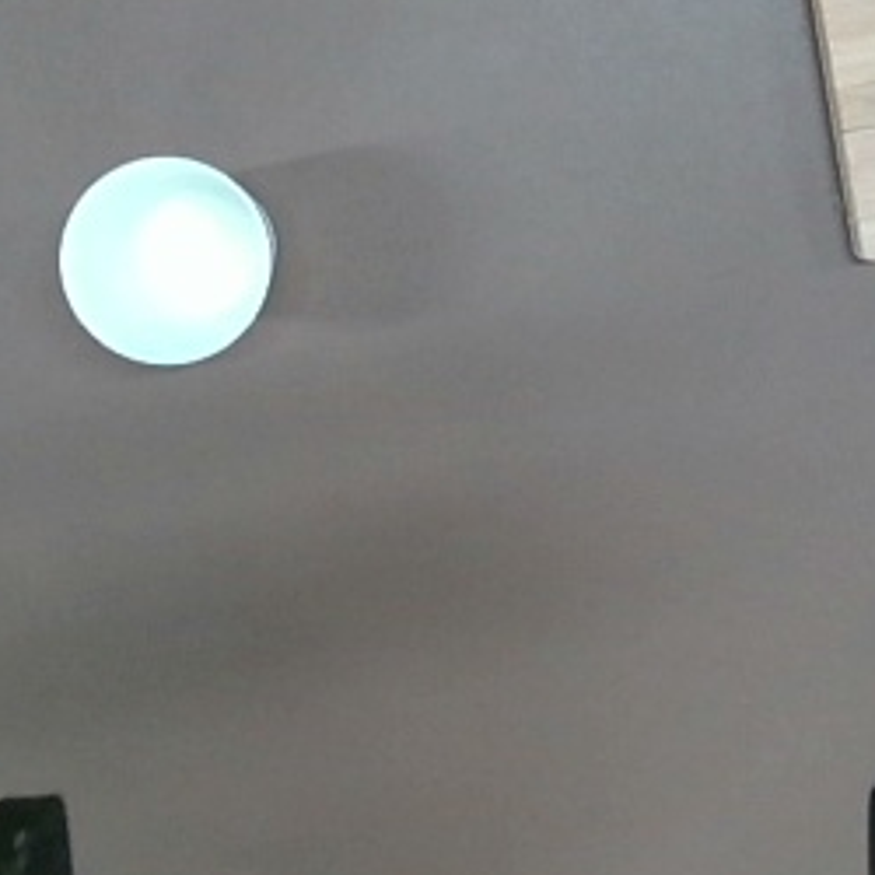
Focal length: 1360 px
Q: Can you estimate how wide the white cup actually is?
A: It's about 0.078 meters across.
